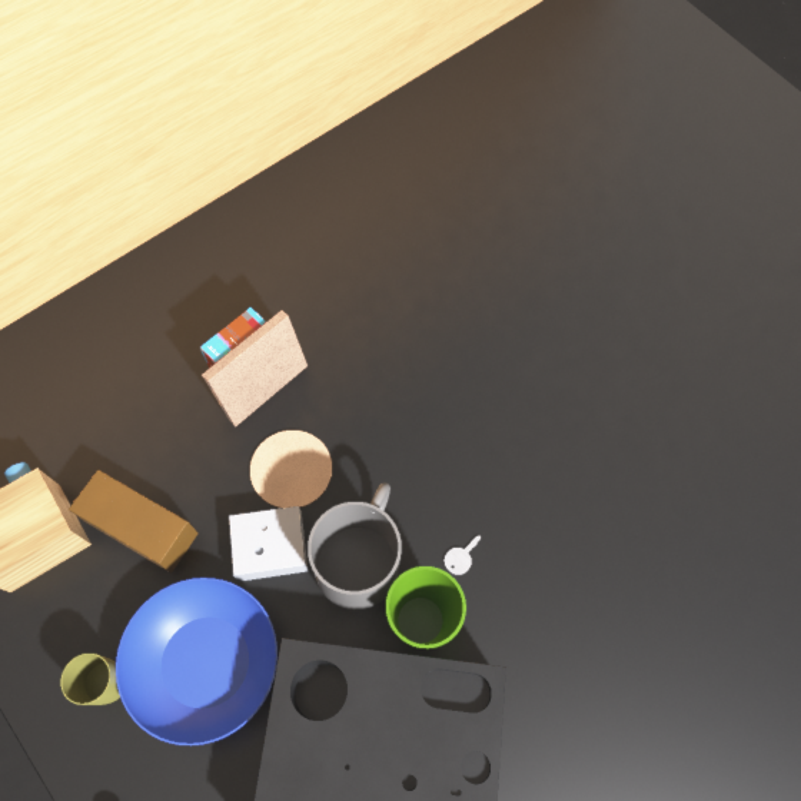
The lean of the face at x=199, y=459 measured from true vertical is 90 degrees.
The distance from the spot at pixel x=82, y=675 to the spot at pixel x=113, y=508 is 164 mm.
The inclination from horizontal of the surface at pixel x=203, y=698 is 0 degrees.
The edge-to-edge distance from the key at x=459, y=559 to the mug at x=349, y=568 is 49 mm.
